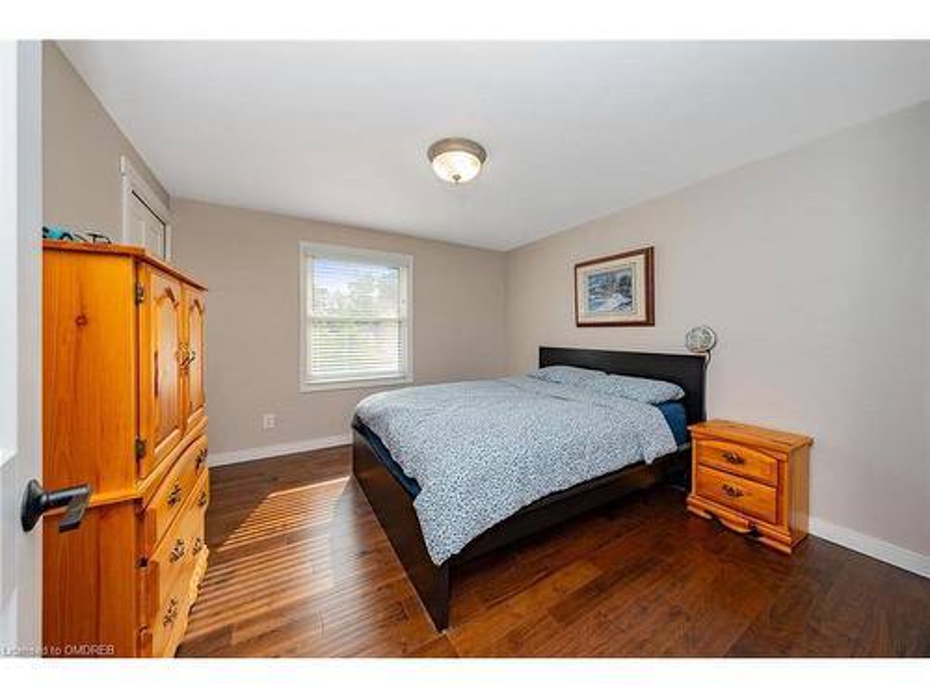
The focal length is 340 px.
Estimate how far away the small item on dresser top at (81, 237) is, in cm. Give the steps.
Endpoints: (41, 233), (110, 238)
Actual span ~ 19.8 cm
Apparent span = sqrt((110 - 41)**2 + (238 - 233)**2) = 69 px
Distance from the camera = focal length * actual span / apparent span = 340 * 19.8 / 69 = 97.6 cm
